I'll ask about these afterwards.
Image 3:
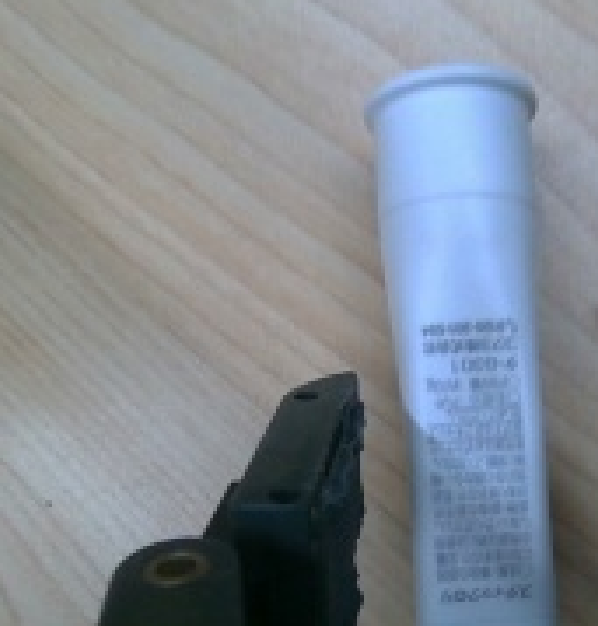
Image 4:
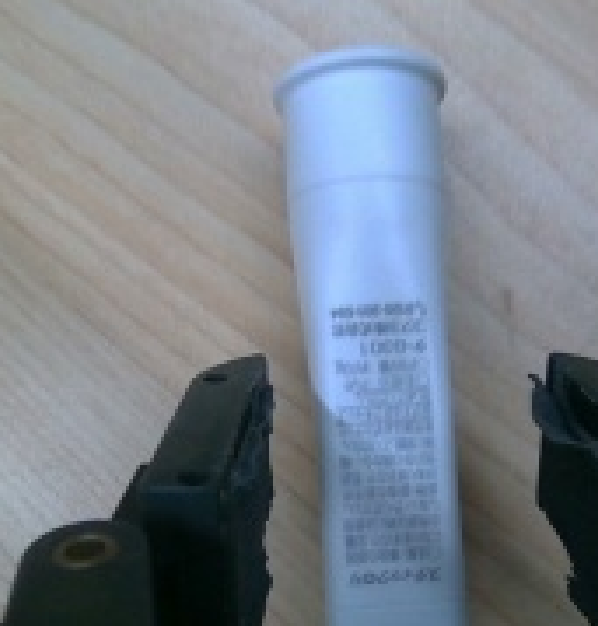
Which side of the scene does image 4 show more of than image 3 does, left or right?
right
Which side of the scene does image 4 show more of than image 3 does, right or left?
right
